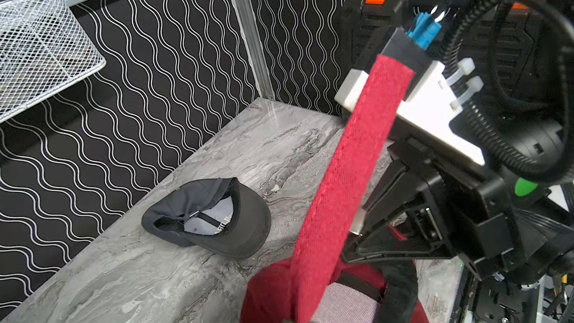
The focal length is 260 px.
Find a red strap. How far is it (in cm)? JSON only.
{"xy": [361, 136], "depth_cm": 9.3}
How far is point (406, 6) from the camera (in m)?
0.478
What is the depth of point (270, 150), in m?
0.707
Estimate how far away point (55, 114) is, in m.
0.492
